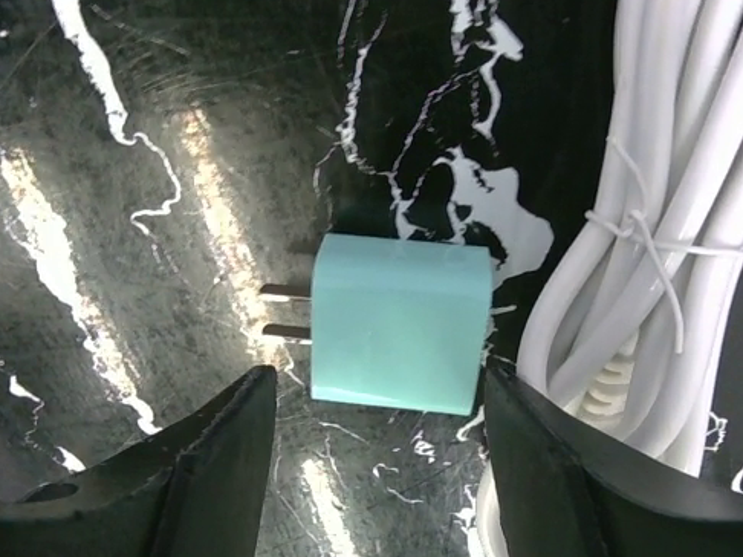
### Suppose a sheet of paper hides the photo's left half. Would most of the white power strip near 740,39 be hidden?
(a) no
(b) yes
a

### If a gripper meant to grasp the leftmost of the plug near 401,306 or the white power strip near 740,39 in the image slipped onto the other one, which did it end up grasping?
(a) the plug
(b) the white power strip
b

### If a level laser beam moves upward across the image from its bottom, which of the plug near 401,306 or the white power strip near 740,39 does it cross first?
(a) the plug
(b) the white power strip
a

